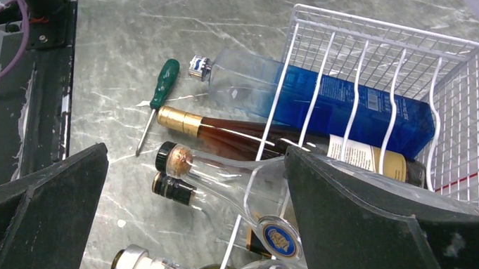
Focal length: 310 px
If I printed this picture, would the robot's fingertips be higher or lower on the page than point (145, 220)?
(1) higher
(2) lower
1
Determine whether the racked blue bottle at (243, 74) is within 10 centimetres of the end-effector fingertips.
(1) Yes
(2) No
2
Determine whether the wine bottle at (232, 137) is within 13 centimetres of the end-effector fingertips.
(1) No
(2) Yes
1
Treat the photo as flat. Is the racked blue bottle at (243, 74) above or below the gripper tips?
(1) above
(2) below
1
